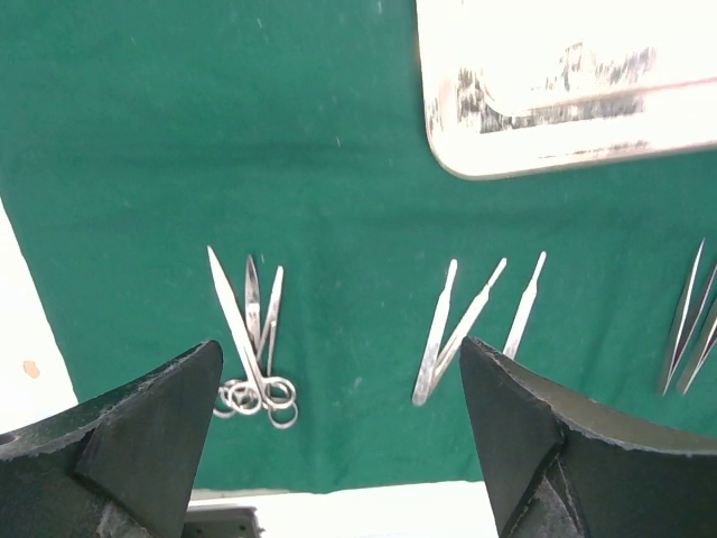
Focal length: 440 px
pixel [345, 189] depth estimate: 285 millimeters
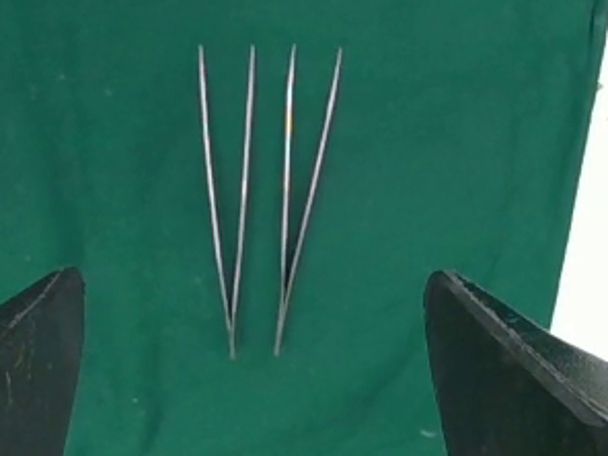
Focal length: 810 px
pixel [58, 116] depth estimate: 278 millimeters
